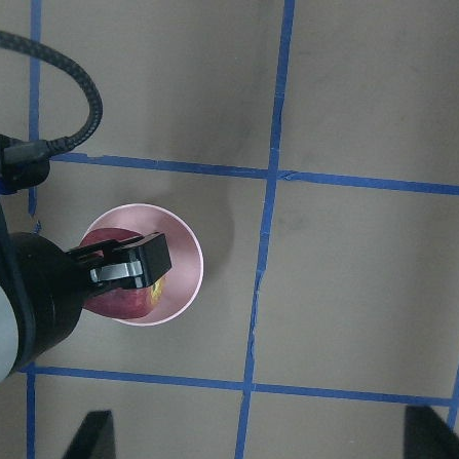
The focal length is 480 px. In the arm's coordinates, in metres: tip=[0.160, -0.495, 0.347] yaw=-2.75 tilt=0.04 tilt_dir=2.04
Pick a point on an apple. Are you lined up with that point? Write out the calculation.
Apple: pixel (117, 303)
Spot straight below the gripper: (233, 254)
Error right in the image ≈ -0.095 m
Error up in the image ≈ -0.015 m
Image right, in the arm's axes = (cos(yaw), sin(yaw)) = (cos(-2.75), sin(-2.75)) = (-0.924, -0.382)
Image up, in the arm's axes = (-sin(yaw), cos(yaw)) = (0.382, -0.924)
Move = error right × image right + error up × image up = -0.095 × (-0.924, -0.382) + (-0.015) × (0.382, -0.924) = (0.082, 0.050) m
Target = tip + move = (0.160, -0.495) + (0.082, 0.050) = (0.242, -0.445) m
Distance to move = √(0.082² + 0.050²) = 0.096 m
Lined up (within 0.02 m)? 0.096 ≥ 0.02, so no
